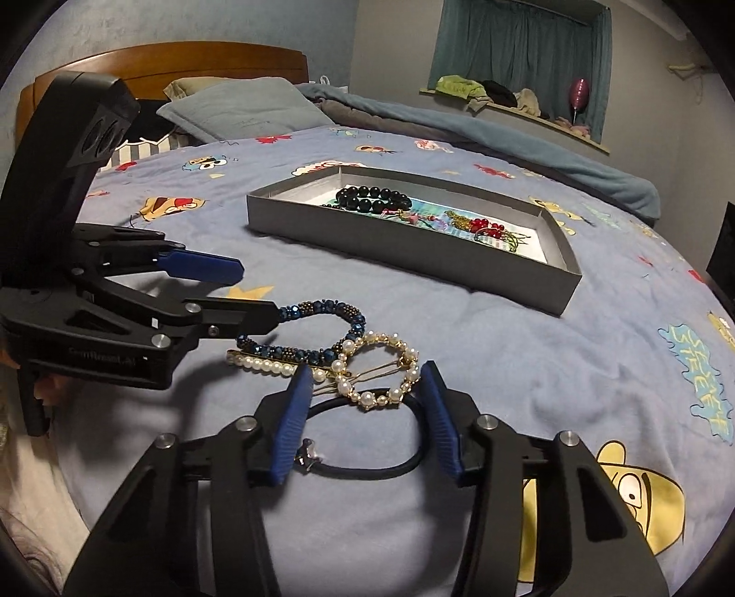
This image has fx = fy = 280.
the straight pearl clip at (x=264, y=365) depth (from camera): 131 millimetres
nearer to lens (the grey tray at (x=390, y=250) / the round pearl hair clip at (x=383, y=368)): the round pearl hair clip
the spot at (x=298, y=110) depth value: 992 millimetres
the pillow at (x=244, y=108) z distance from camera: 770 millimetres
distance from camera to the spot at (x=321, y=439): 103 millimetres
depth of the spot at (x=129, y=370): 70 millimetres
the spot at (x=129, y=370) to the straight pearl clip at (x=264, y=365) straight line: 69 millimetres
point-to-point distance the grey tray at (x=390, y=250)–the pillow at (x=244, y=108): 969 millimetres
